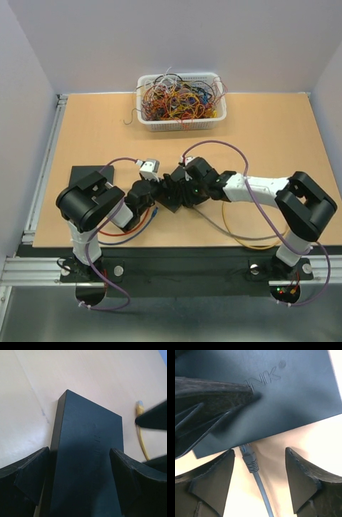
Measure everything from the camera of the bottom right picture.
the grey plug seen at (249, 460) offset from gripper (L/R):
left 1 cm
